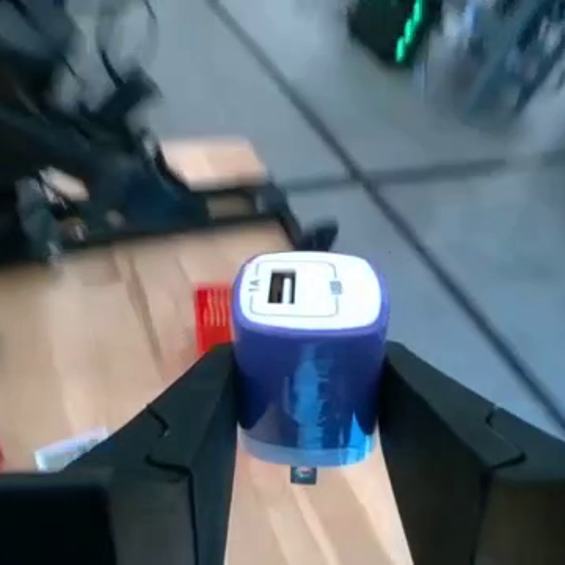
Prompt: how long the lavender charger block is (inches)? Just the number.
Response: 1.7

Prompt: How wide is the lavender charger block where the fingers would close on it (inches)? Just the number.
Response: 1.1

